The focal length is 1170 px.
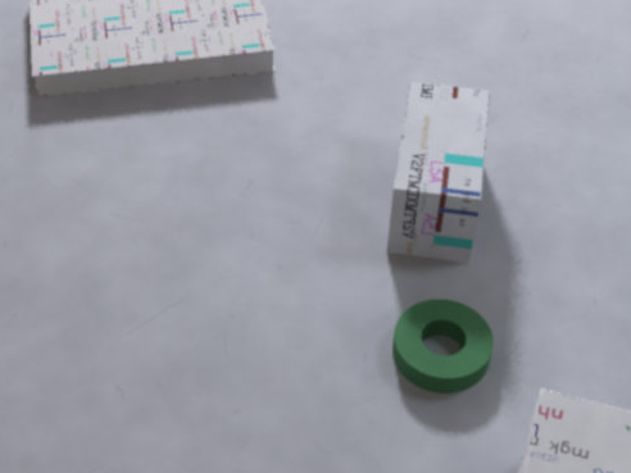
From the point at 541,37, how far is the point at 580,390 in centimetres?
39.4

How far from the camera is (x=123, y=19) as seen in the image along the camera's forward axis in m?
1.064

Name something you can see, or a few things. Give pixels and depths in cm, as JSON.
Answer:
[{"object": "box", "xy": [439, 172], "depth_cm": 87.7}, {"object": "book", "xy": [148, 26], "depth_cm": 105.8}]

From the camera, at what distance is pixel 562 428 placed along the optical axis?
2.338 ft

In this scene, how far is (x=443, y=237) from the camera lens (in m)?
0.895

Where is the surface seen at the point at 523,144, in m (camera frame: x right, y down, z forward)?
(0.177, -0.078, 1.003)

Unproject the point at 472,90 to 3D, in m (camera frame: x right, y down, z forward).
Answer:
(0.125, -0.117, 0.939)

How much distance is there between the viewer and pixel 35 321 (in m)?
0.863

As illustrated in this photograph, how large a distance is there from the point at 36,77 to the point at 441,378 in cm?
45.4

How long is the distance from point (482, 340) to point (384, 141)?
0.761 feet

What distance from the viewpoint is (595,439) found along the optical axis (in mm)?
709

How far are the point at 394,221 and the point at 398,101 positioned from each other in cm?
18.2

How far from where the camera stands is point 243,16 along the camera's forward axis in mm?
1071

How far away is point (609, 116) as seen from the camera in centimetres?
102.9

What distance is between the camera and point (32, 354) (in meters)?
0.843
